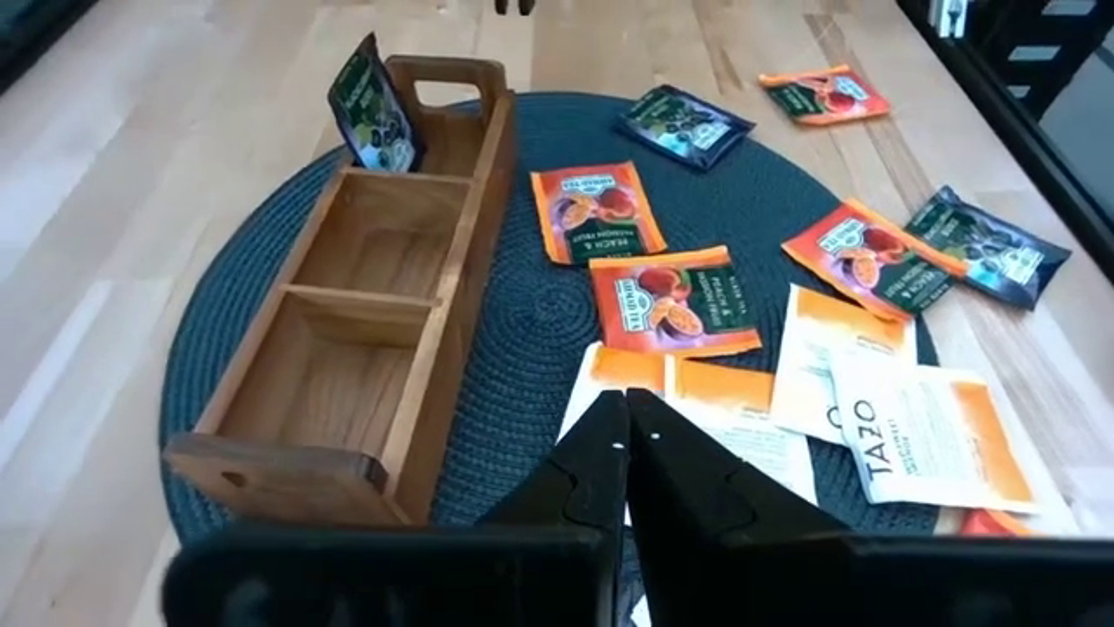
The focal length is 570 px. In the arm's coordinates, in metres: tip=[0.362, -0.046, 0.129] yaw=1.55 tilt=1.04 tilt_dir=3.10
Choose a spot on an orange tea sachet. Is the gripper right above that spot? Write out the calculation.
Orange tea sachet: at (594, 206)
Going straight down, the gripper lands at: (577, 594)
Offset right in the picture ≈ 0.012 m
Offset up in the picture ≈ 0.207 m
Picture right, in the arm's axes = (cos(yaw), sin(yaw)) = (cos(1.55), sin(1.55)) = (0.021, 1.000)
Picture up, in the arm's axes = (-sin(yaw), cos(yaw)) = (-1.000, 0.021)
Move = offset right × picture right + offset up × picture up = 0.012 × (0.021, 1.000) + 0.207 × (-1.000, 0.021) = (-0.207, 0.016) m
Target = tip + move = (0.362, -0.046) + (-0.207, 0.016) = (0.155, -0.030) m
Distance to move = √((-0.207)² + 0.016²) = 0.208 m
Lined up (within 0.02 m)? 0.208 ≥ 0.02, so no
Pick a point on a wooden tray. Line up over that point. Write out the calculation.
Wooden tray: at (361, 397)
Going straight down, the gripper lands at: (577, 594)
Offset right in the picture ≈ -0.096 m
Offset up in the picture ≈ 0.077 m
Picture right, in the arm's axes = (cos(yaw), sin(yaw)) = (cos(1.55), sin(1.55)) = (0.021, 1.000)
Picture up, in the arm's axes = (-sin(yaw), cos(yaw)) = (-1.000, 0.021)
Move = offset right × picture right + offset up × picture up = -0.096 × (0.021, 1.000) + 0.077 × (-1.000, 0.021) = (-0.079, -0.094) m
Target = tip + move = (0.362, -0.046) + (-0.079, -0.094) = (0.283, -0.140) m
Distance to move = √((-0.079)² + (-0.094)²) = 0.123 m
Lined up already (within 0.02 m)? 0.123 ≥ 0.02, so no
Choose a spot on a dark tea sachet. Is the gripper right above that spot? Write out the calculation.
Dark tea sachet: at (376, 128)
Going straight down, the gripper lands at: (577, 594)
Offset right in the picture ≈ -0.103 m
Offset up in the picture ≈ 0.201 m
Picture right, in the arm's axes = (cos(yaw), sin(yaw)) = (cos(1.55), sin(1.55)) = (0.021, 1.000)
Picture up, in the arm's axes = (-sin(yaw), cos(yaw)) = (-1.000, 0.021)
Move = offset right × picture right + offset up × picture up = -0.103 × (0.021, 1.000) + 0.201 × (-1.000, 0.021) = (-0.203, -0.099) m
Target = tip + move = (0.362, -0.046) + (-0.203, -0.099) = (0.159, -0.145) m
Distance to move = √((-0.203)² + (-0.099)²) = 0.226 m
Lined up (within 0.02 m)? 0.226 ≥ 0.02, so no
